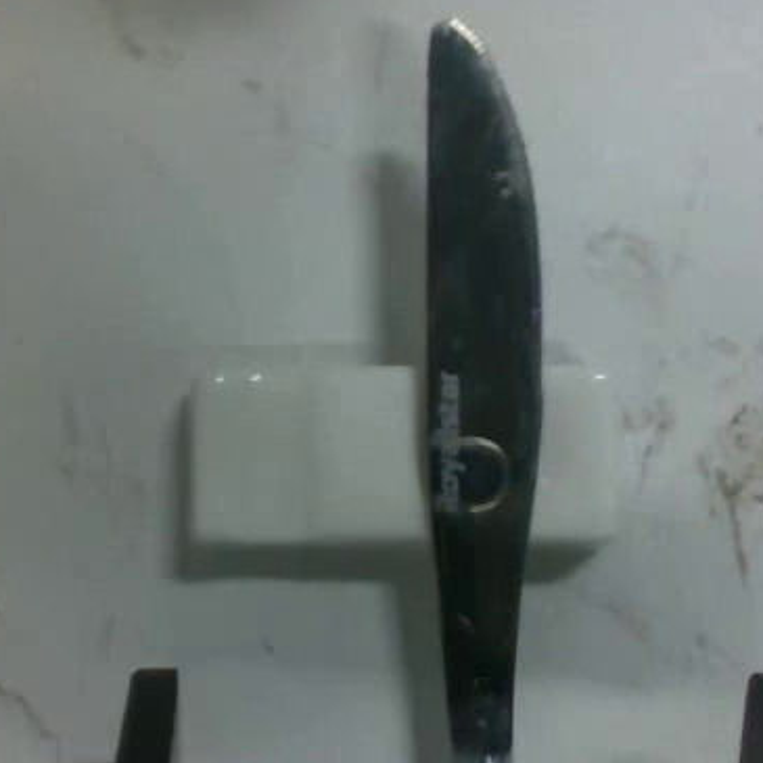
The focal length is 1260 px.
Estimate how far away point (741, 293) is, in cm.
22.4
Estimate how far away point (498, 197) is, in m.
0.199
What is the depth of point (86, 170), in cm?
23.1
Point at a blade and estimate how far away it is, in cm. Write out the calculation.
Pixel: (483, 291)
Endpoints: (427, 463), (536, 463)
Span in pixels = 536 - 427 = 109 px
Actual span ≈ 1.7 cm
Depth = focal length * actual span / span in pixels = 1260 * 1.7 / 109 = 19.7 cm
